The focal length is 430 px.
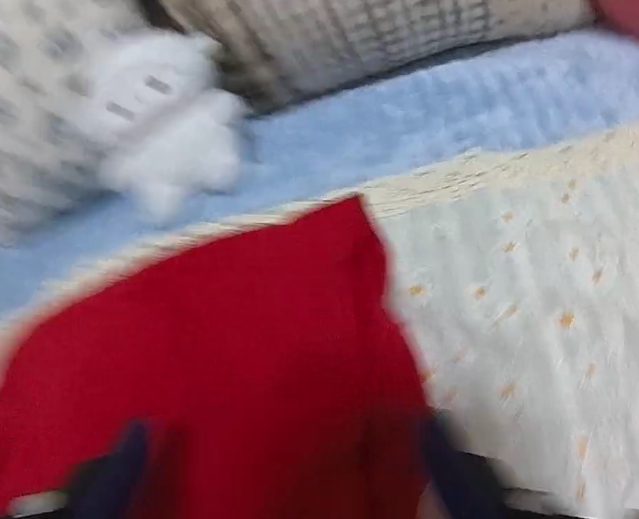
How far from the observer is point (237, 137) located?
13.55 inches

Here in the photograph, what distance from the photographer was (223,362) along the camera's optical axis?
0.183 meters

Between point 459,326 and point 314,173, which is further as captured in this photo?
point 314,173

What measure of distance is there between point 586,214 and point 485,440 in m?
0.126

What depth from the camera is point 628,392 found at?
12.8 cm

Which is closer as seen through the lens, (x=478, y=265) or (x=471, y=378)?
(x=471, y=378)

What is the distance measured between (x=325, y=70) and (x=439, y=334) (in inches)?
10.20

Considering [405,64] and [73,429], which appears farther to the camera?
[405,64]

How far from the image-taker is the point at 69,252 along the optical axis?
0.402 meters

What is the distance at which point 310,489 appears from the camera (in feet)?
0.410

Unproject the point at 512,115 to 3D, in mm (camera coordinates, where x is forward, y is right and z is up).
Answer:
(268, 136, 103)

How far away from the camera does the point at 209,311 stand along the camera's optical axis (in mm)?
202

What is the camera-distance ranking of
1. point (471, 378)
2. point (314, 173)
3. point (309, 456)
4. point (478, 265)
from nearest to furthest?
point (309, 456)
point (471, 378)
point (478, 265)
point (314, 173)

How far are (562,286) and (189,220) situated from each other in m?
0.266

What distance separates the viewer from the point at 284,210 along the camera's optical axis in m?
0.290

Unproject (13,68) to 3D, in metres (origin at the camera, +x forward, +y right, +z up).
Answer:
(0.320, -0.301, 0.206)

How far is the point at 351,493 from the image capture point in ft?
0.398

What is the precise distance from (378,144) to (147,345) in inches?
8.14

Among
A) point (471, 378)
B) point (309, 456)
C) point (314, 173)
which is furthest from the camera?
point (314, 173)

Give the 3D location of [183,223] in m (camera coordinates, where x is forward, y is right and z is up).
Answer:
(0.328, -0.108, 0.030)

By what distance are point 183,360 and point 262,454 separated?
70mm

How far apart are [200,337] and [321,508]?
10.4 cm

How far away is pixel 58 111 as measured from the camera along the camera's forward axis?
350mm
